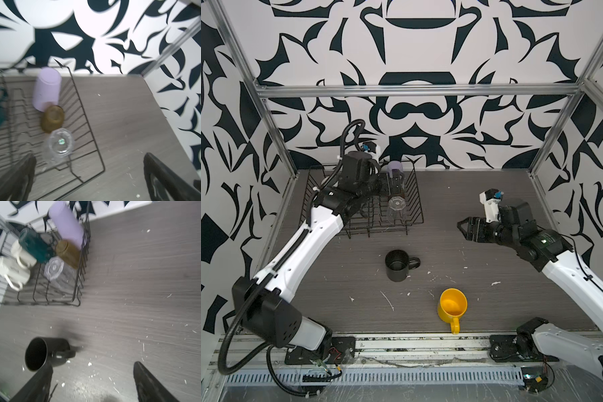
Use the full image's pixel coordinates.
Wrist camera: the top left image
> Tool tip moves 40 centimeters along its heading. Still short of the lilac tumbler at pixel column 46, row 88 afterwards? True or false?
False
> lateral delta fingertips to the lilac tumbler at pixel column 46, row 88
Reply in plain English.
11.0 centimeters to the left, more or less.
